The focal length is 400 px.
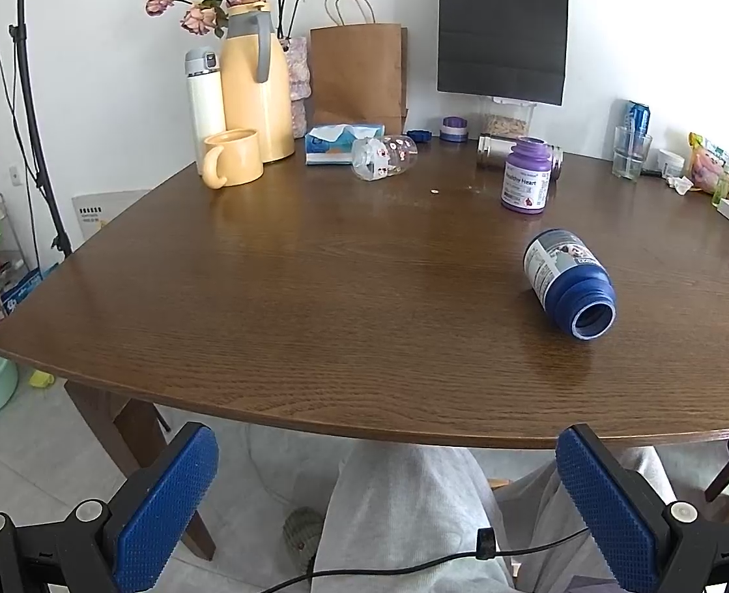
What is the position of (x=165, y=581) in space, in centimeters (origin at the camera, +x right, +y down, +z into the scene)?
(-49.0, 67.4, 69.5)

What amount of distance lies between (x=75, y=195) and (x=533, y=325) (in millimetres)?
1461

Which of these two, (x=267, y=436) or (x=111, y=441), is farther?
(x=267, y=436)

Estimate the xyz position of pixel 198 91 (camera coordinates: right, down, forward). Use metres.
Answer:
(-0.281, -0.344, 0.570)

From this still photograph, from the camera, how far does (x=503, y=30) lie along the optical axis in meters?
0.601

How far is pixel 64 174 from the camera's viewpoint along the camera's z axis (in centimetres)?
106.9

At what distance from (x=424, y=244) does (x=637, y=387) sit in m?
0.263

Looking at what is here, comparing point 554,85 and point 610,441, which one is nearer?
point 610,441

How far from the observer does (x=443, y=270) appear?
39.0 centimetres

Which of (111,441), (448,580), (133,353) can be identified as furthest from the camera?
(111,441)

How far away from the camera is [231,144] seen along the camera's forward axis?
56.6 centimetres

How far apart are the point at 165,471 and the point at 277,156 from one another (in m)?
0.692

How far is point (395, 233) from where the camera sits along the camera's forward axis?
45.4 centimetres

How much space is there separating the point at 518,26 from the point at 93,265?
79.2 cm

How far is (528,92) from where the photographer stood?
654mm

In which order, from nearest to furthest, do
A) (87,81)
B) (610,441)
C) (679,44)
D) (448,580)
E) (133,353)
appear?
(610,441), (448,580), (133,353), (679,44), (87,81)

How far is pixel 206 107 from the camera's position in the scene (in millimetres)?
591

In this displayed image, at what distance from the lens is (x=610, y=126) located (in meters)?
0.758

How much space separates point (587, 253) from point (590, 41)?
0.712 metres

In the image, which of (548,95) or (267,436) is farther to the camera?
(267,436)

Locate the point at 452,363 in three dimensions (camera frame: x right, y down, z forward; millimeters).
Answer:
(64, 49, 287)

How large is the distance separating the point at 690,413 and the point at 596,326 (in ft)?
0.361

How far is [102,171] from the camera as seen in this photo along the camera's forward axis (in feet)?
3.432
